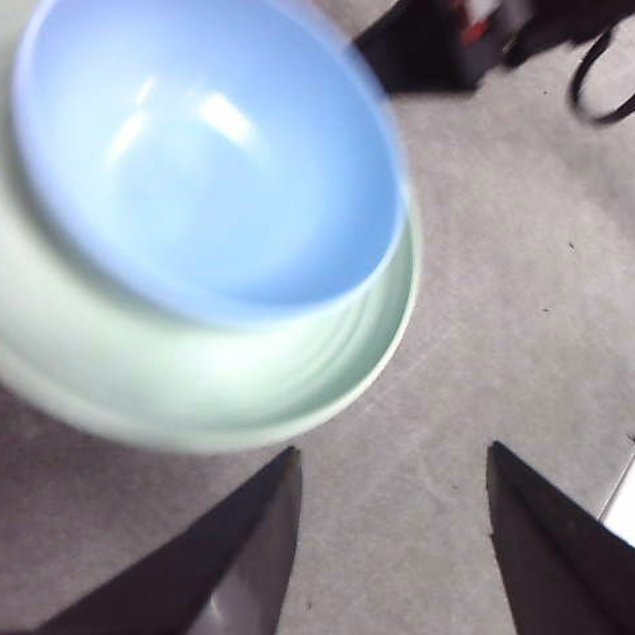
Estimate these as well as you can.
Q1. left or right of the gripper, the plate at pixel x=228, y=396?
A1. It's left for the plate at pixel x=228, y=396.

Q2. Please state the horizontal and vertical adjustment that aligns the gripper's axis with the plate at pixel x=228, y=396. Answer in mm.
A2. Move 65 mm left and 37 mm down.

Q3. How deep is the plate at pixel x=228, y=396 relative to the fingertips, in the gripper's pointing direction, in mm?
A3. Approx. 99 mm.

